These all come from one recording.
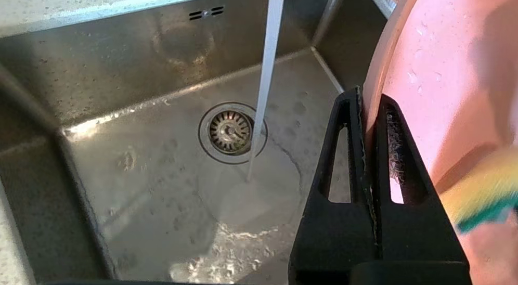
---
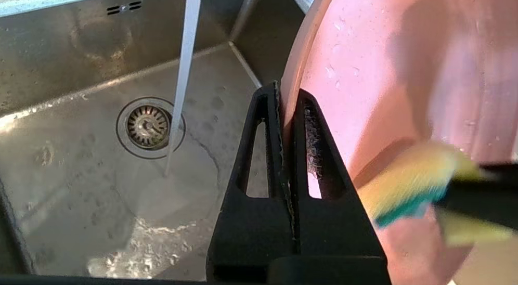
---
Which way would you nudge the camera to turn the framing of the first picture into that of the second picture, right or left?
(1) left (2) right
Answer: (2)
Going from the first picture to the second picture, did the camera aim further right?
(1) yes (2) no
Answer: (1)
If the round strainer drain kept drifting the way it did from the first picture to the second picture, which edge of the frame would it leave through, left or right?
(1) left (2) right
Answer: (1)
